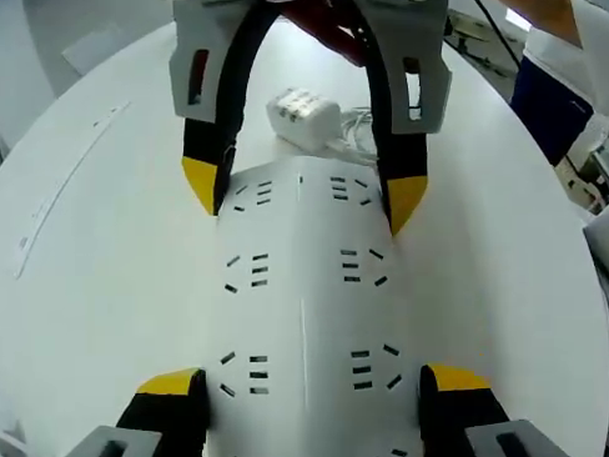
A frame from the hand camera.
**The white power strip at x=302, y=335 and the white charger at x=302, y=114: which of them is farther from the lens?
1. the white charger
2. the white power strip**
1

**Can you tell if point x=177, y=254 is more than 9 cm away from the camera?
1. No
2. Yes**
2

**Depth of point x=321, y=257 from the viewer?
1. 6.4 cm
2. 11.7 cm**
2

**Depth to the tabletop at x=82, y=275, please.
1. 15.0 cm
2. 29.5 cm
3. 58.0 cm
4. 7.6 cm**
1

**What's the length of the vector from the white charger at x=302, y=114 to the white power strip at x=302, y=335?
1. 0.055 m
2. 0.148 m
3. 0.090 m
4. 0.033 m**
2

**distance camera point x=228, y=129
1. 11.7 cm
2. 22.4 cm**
1

